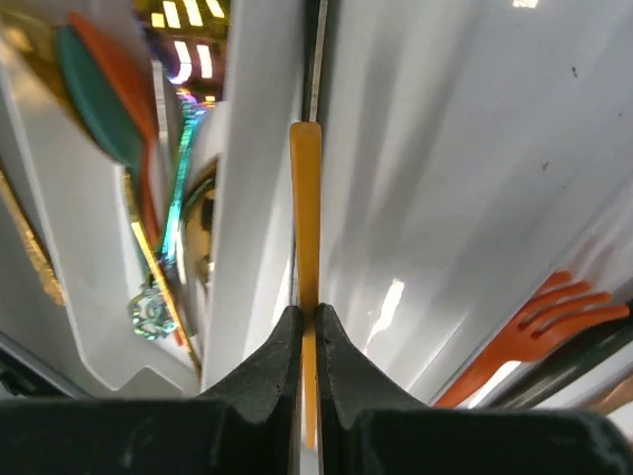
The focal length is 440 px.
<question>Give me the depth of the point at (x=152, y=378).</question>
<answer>It's roughly 12.3 in from the lens.</answer>
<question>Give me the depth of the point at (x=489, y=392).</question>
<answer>It's roughly 6.0 in from the lens.</answer>
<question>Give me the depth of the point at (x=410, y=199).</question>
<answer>It's roughly 5.1 in from the lens.</answer>
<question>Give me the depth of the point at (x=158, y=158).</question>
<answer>It's roughly 6.3 in from the lens.</answer>
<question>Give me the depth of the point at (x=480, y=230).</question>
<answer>It's roughly 4.8 in from the lens.</answer>
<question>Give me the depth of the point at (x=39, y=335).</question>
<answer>It's roughly 15.5 in from the lens.</answer>
